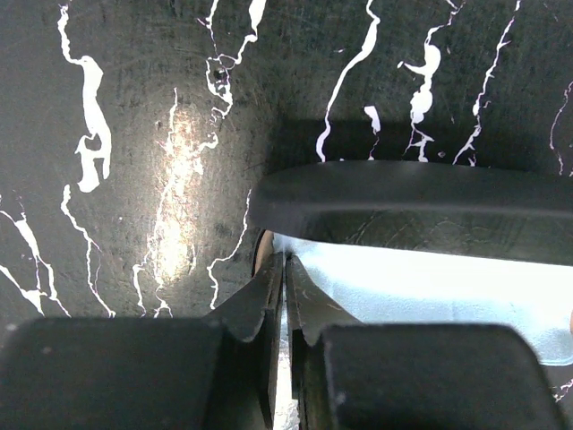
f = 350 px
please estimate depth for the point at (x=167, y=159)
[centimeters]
14.2 cm
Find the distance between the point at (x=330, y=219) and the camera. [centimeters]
10.3 cm
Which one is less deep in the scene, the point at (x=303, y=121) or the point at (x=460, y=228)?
the point at (x=460, y=228)
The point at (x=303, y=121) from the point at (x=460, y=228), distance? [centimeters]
7.2 cm
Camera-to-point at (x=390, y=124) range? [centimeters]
14.1 cm
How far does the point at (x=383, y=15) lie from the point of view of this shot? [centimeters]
12.7 cm
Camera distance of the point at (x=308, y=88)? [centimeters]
13.5 cm
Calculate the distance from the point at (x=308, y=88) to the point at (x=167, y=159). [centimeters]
6.3 cm
